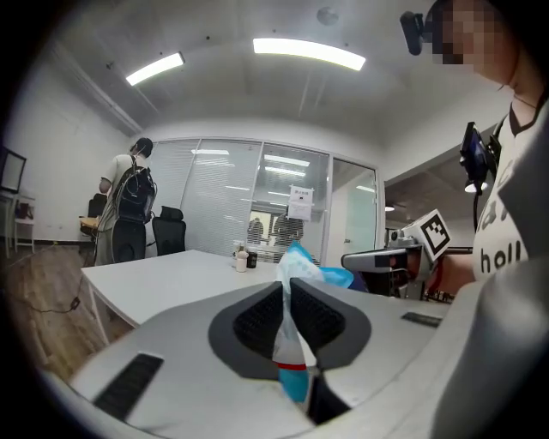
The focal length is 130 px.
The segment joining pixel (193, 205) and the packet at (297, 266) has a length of 7 feet.
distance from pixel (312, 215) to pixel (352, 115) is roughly 8 feet
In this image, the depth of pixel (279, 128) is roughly 6 feet.
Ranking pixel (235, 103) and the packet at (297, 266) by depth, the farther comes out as pixel (235, 103).
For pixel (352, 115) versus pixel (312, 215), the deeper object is pixel (352, 115).
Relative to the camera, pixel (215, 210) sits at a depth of 5 feet.
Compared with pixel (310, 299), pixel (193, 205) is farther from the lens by 5 feet.
